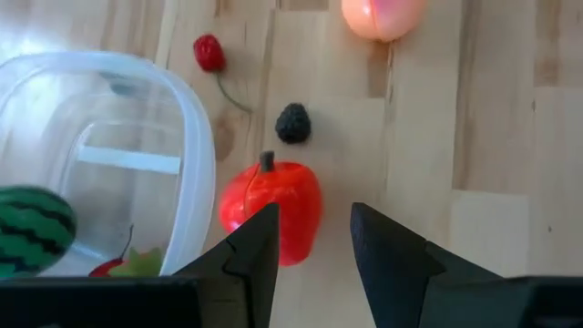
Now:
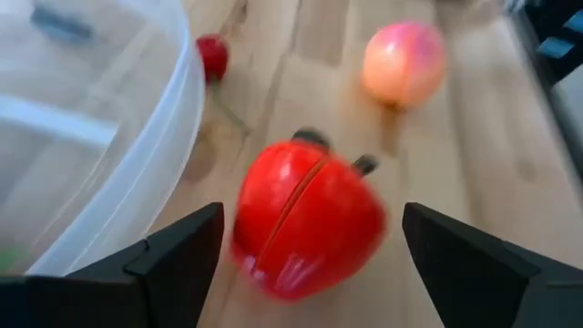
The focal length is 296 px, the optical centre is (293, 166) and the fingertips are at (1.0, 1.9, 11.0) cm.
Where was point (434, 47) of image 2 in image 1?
out of view
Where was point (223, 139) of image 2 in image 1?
[235, 122]
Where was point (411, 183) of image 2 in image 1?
[397, 121]
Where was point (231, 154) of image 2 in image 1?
[243, 132]
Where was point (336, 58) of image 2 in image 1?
[323, 2]
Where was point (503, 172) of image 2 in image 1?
[512, 83]
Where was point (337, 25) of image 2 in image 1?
out of view
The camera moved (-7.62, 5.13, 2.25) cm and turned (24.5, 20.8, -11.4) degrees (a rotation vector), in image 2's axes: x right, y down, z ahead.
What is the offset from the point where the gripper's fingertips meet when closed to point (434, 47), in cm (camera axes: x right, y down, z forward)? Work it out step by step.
Same point in image 1: out of view, so can't triangulate
Estimated depth ~ 17.0 cm
Right of the camera = (x - centre x) * depth / focal length = (434 - 293) * 17.0 / 296 = 8.1 cm
Down from the camera = (y - centre y) * depth / focal length = (47 - 166) * 17.0 / 296 = -6.8 cm
From the fingertips = (right, down, depth) - fingertips = (8.1, -6.8, 17.0) - (1.0, 1.9, 11.0) = (7.1, -8.7, 6.0) cm
Is that point where the fingertips would close? no
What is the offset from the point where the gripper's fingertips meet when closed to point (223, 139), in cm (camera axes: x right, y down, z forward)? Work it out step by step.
Same point in image 1: (235, 122)
Lens distortion: small
Without the rotation = (235, 122) rotated by (-24.5, -20.8, 11.4) degrees = (104, 230)
Shift in x = 104 - 223 = -119 px
Pixels from centre = 104 - 293 = -189 px
Depth = (focal length * move right - pixels from centre * move ahead) / shift = (296 * (-7.62) - (-189) * 2.25) / (-119) = (-2255.52 - (-425.25)) / (-119) = -1830.27 / (-119) = 15.4 cm
Right of the camera = (x - centre x) * depth / focal length = (223 - 293) * 15.4 / 296 = -3.6 cm
Down from the camera = (y - centre y) * depth / focal length = (139 - 166) * 15.4 / 296 = -1.4 cm
From the fingertips = (right, down, depth) - fingertips = (-3.6, -1.4, 15.4) - (1.0, 1.9, 11.0) = (-4.6, -3.3, 4.4) cm
Is that point where the fingertips would close? no
